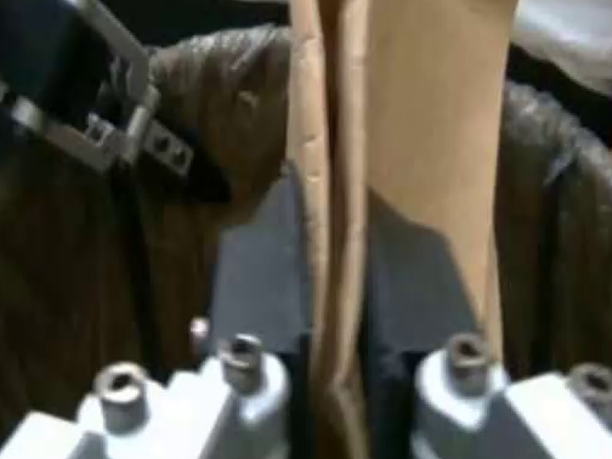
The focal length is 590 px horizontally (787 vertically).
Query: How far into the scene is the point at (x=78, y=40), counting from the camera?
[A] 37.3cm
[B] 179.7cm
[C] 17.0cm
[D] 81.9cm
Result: [C]
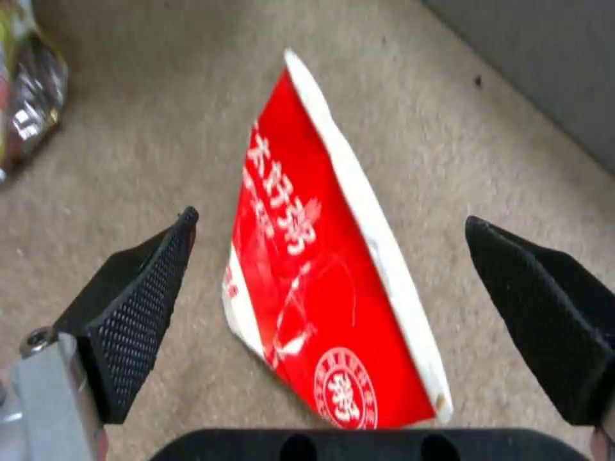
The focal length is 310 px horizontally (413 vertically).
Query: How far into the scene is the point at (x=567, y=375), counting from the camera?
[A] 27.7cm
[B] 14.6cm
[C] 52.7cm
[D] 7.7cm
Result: [D]
